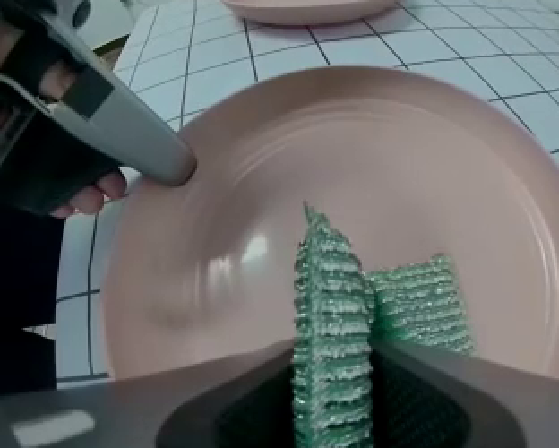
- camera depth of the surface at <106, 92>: 0.102 m.
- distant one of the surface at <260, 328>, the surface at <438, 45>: The surface at <438, 45>.
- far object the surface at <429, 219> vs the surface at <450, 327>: The surface at <429, 219>.
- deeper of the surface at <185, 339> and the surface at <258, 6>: The surface at <258, 6>.
